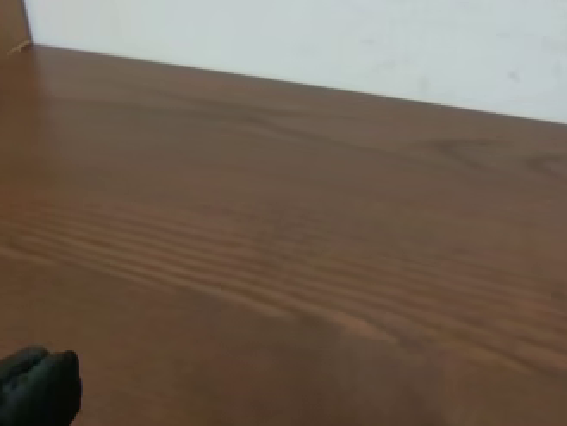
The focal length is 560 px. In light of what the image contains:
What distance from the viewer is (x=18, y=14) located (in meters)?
0.695

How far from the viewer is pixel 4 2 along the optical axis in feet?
2.212

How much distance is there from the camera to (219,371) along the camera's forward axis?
1.007ft

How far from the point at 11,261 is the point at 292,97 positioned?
0.327m

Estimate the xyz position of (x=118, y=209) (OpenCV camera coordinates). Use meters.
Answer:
(-0.122, -0.003, 0.430)

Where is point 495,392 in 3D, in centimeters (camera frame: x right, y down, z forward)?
(11.2, 9.5, 29.2)

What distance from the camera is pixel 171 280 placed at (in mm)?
365

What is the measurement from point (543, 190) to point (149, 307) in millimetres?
325

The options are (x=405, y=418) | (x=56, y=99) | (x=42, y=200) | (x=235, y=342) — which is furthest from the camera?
(x=56, y=99)

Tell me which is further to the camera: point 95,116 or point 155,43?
point 155,43

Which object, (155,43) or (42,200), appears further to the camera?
(155,43)

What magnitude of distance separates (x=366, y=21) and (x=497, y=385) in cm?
40.2

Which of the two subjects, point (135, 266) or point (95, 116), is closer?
point (135, 266)

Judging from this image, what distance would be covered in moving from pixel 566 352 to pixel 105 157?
0.384m

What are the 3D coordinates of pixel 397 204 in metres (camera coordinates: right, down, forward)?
(0.090, -0.007, 0.435)

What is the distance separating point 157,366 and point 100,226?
139mm

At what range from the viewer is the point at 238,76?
644mm

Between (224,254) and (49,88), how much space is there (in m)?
0.345

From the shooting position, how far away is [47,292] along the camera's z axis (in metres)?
0.357

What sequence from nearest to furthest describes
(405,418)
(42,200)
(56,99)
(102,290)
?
(405,418), (102,290), (42,200), (56,99)

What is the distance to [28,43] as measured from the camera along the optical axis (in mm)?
718

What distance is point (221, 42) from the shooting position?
636 millimetres

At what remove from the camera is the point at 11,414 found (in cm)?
8.7
